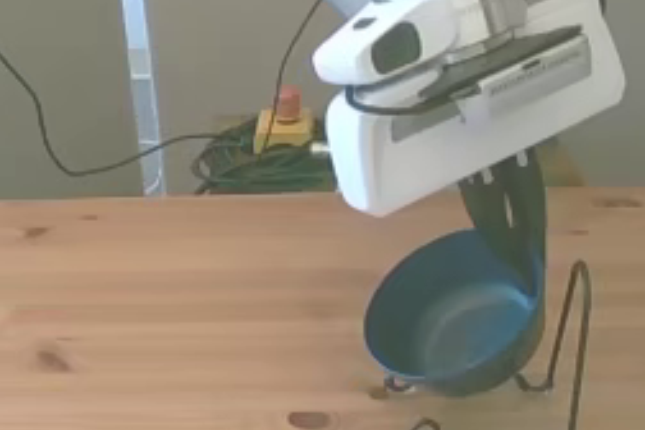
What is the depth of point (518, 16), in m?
0.585
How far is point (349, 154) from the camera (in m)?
0.592
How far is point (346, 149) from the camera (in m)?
0.593
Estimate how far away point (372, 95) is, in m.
0.577
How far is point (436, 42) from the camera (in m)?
0.573
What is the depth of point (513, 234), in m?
0.644
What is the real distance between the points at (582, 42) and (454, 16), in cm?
10.8
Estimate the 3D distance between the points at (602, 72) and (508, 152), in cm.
7.9
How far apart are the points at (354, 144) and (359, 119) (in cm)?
1.5
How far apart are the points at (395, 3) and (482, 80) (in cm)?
7.5
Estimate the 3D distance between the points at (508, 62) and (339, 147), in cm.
11.8
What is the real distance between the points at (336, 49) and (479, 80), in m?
0.092
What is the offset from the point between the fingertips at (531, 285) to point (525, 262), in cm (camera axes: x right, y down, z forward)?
-0.8, -1.5, -1.8
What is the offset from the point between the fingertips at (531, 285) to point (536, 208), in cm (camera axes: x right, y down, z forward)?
-0.3, -5.0, -2.3
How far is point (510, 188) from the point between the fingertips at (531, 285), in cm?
7.3
